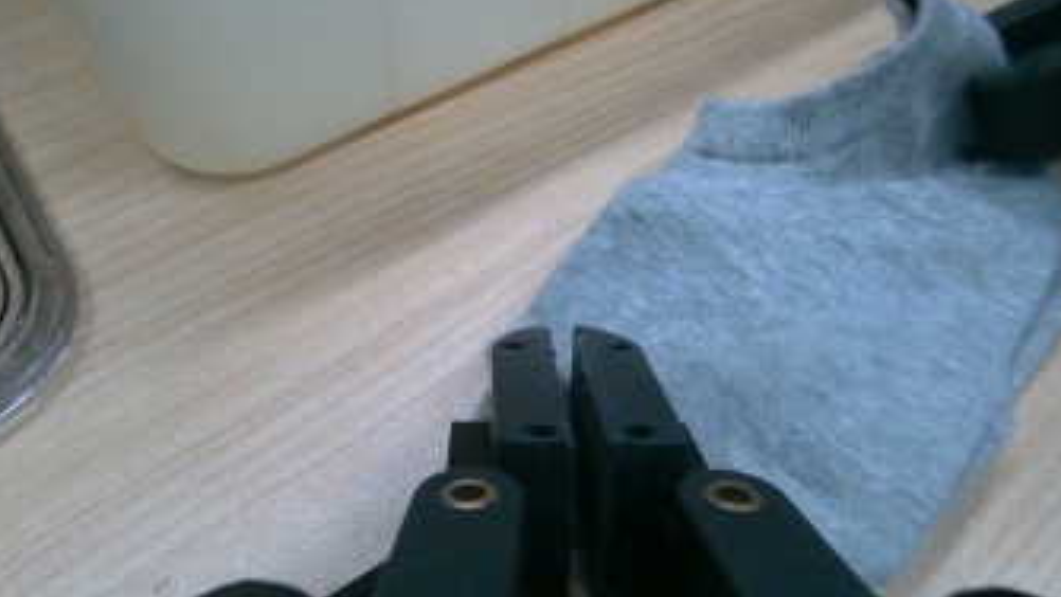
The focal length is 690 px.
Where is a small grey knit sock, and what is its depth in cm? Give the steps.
Position in the image: (837, 271)
Endpoints: (697, 127), (1028, 379)
Size in pixels = sqrt((1028 - 697)^2 + (379 - 127)^2) = 416 px
True size: about 8.6 cm
Distance from the camera = focal length * true size / size in pixels = 690 * 8.6 / 416 = 14.3 cm
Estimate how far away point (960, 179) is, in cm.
15.5
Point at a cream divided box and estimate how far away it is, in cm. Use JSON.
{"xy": [255, 58], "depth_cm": 14.3}
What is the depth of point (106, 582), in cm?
11.2
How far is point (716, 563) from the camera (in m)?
0.061
